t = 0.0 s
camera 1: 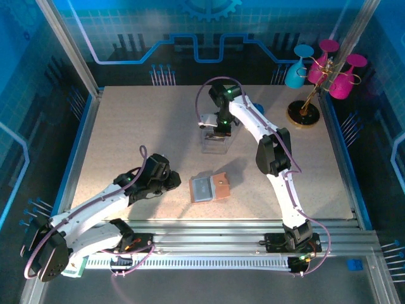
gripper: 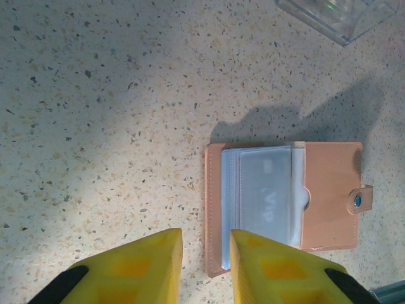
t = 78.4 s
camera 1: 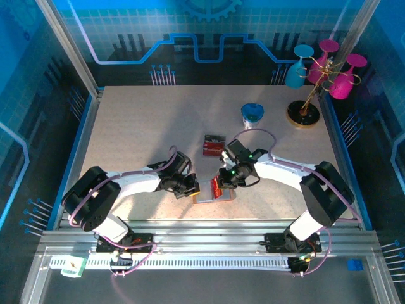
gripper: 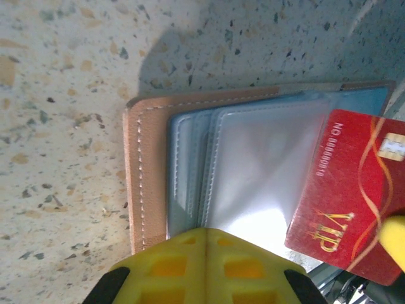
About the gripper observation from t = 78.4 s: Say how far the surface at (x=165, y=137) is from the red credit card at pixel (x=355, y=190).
I'd say 3.5 in.
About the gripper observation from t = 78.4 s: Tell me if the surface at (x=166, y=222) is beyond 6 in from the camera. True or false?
False
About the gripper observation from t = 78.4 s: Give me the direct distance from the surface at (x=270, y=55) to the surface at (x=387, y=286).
~15.3 in
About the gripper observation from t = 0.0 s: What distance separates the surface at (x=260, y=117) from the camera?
8.3 in from the camera.
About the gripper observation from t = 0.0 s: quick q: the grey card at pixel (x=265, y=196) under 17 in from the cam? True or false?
True
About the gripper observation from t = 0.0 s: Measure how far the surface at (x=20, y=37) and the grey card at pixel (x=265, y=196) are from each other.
Around 7.5 in, point to point.
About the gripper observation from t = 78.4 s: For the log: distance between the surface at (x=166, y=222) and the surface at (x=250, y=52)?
~2.5 in
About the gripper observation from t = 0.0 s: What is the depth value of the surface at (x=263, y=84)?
Its depth is about 8.3 in.
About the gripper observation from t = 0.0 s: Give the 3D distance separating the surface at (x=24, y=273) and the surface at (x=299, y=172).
Roughly 8.3 in.
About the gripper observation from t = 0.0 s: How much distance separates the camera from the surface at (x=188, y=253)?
I'd estimate 7.3 in.
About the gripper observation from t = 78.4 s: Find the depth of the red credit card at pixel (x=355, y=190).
Somewhere near 4.2 in.
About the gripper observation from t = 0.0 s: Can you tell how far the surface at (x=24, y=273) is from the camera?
Looks like 5.4 in.
